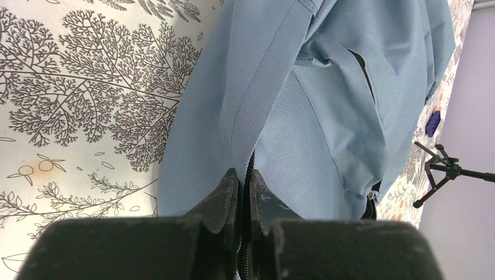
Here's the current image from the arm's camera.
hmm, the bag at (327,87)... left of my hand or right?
right
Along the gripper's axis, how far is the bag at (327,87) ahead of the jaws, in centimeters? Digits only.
10.8
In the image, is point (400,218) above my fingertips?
no
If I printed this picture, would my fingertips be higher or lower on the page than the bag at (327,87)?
lower
